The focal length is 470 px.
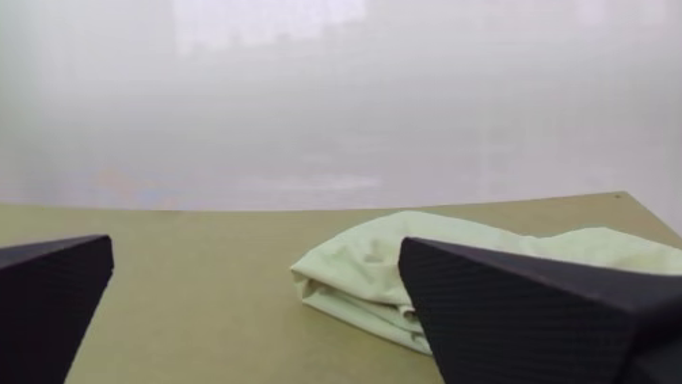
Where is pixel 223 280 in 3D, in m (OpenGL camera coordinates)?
(-0.109, -0.085, -0.426)

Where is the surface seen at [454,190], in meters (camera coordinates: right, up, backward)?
(0.169, -0.001, -0.679)

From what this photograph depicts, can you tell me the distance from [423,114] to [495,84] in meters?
0.114

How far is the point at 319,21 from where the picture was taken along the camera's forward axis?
630mm

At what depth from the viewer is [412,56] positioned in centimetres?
63.0

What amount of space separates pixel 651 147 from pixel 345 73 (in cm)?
50.9

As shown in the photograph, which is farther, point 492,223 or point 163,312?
point 492,223

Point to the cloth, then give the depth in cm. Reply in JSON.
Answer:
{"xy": [369, 274], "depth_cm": 34.0}

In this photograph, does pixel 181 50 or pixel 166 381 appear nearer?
pixel 166 381

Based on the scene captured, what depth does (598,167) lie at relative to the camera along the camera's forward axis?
2.116 feet

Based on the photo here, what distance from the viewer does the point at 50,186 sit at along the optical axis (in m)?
0.778

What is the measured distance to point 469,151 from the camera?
0.661 metres

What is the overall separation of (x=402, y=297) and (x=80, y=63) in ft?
2.234

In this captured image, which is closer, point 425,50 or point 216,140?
point 425,50

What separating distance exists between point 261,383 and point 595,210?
1.366 feet

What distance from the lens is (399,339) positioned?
32.0 centimetres

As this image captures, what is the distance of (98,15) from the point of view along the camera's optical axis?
0.662 meters

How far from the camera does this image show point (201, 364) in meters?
0.308
